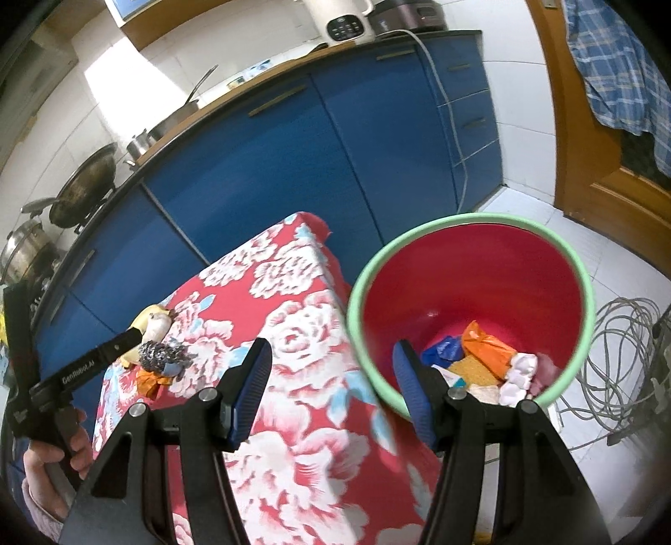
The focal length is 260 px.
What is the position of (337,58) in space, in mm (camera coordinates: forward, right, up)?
(470, 8, 547)

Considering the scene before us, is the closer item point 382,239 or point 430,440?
point 430,440

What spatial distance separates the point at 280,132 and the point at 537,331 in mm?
634

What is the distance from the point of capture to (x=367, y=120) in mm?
596

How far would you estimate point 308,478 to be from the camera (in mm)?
144

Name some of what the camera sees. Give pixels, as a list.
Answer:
- wooden door (587, 146)

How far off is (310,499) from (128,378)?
0.402m

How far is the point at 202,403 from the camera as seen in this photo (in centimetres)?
6.7

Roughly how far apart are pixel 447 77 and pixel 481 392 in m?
0.910

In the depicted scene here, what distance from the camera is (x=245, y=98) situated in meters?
0.445

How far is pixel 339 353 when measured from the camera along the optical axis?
210 millimetres

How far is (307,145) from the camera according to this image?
56.9 cm

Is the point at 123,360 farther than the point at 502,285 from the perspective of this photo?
Yes

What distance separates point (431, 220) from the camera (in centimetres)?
88.3

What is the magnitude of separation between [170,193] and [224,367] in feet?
1.456

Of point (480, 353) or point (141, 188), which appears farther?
point (141, 188)

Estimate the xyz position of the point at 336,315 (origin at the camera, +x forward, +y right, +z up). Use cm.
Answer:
(24.1, 0.2, -3.5)

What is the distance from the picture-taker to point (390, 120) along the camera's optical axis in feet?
2.040
